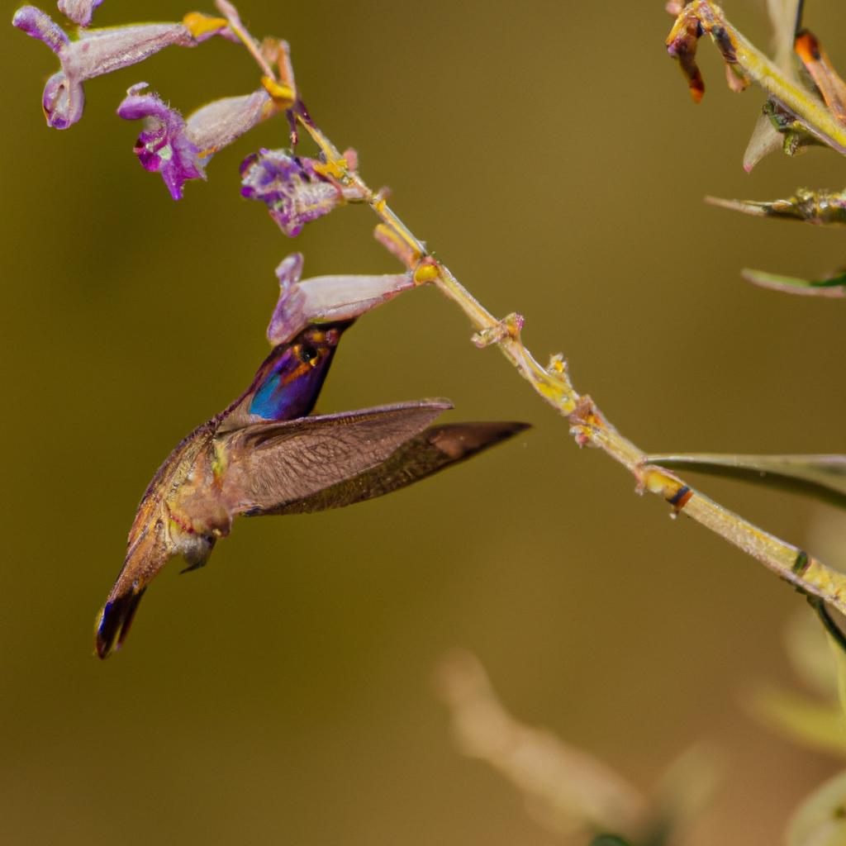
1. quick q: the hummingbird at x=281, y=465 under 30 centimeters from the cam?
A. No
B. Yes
B
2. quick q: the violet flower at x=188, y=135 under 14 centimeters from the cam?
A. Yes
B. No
B
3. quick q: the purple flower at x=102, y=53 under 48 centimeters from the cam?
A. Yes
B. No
A
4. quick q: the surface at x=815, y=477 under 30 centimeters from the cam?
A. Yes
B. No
A
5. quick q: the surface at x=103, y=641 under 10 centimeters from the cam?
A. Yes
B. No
B
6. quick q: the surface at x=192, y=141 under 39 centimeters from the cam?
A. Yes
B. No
A
